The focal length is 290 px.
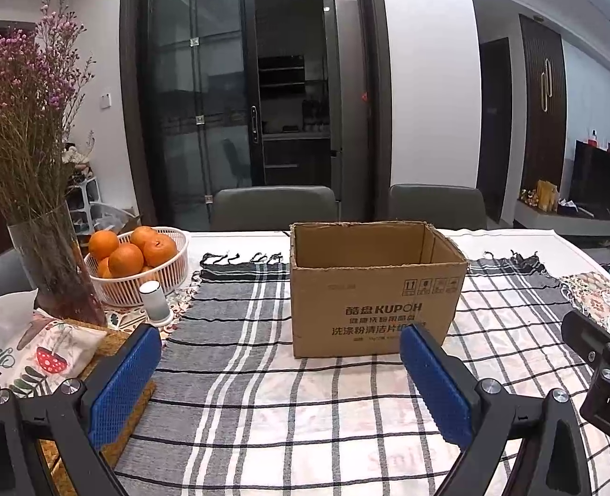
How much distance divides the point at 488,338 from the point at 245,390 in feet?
1.290

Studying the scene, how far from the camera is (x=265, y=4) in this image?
1307mm

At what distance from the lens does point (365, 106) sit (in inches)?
62.30

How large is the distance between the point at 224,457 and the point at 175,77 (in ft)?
5.934

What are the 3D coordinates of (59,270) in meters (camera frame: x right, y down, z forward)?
(-0.383, 0.038, 0.332)

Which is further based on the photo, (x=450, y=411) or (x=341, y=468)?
(x=341, y=468)

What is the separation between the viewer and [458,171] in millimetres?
1519

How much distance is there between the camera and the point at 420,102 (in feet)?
4.436

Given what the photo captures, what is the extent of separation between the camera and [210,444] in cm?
26.4

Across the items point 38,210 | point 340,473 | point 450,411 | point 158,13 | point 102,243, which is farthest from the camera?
point 158,13

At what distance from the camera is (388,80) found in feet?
4.263

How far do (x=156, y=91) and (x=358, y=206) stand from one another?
1490 mm

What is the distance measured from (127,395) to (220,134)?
1.694 meters

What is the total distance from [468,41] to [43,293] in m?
2.055

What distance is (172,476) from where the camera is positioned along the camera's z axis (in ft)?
0.710

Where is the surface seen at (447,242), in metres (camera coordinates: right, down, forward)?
(0.212, -0.008, 0.391)

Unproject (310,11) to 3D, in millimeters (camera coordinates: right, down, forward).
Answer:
(76, -1483, 1372)

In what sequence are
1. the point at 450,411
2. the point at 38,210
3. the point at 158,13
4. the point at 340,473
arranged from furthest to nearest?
the point at 158,13 > the point at 38,210 > the point at 340,473 > the point at 450,411

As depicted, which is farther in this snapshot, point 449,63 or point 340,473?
point 449,63

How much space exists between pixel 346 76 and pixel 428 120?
552 millimetres

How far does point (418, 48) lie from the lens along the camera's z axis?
120.9cm

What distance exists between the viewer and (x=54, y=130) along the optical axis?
0.272 metres

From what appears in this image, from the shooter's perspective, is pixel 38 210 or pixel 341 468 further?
pixel 38 210
